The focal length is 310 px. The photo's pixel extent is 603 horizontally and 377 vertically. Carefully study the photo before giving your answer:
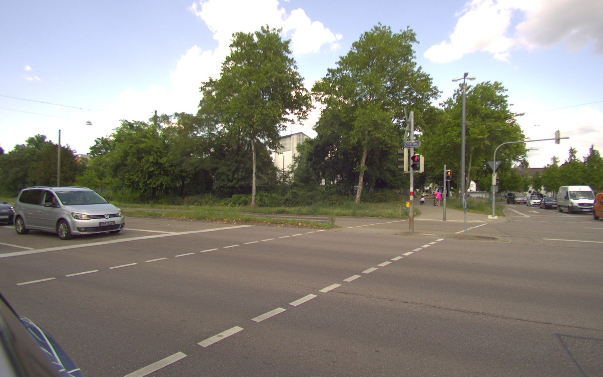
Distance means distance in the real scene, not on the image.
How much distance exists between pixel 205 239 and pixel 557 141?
23769mm

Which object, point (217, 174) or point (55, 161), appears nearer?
point (217, 174)

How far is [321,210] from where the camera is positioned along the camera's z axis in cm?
2187

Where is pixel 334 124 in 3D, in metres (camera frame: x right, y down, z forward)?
(3.15, -5.15, 26.51)

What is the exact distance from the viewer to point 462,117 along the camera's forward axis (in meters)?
31.7

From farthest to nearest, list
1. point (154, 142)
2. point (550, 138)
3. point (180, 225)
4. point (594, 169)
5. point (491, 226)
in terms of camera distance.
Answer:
point (594, 169) → point (154, 142) → point (550, 138) → point (491, 226) → point (180, 225)

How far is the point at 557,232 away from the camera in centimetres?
1282

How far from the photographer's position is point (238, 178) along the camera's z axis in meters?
29.5

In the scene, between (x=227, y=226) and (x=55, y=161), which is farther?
(x=55, y=161)

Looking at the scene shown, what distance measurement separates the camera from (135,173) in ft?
101

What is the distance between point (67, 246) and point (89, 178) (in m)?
45.7

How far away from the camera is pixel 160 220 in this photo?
1598 cm

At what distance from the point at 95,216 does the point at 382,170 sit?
102ft

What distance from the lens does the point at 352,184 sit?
32.9 m

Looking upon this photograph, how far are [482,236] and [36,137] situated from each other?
72.9 m

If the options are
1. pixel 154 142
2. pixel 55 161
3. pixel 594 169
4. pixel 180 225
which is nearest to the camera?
pixel 180 225

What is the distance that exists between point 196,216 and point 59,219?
6.38 m

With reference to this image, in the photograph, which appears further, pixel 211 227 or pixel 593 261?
pixel 211 227

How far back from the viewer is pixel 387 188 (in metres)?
39.4

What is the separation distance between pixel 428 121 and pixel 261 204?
1591cm

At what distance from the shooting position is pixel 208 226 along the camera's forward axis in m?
13.4

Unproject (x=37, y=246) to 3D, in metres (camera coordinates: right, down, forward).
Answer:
(-7.15, 1.58, 8.63)

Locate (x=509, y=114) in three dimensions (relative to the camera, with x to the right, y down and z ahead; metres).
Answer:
(21.15, -7.10, 31.18)
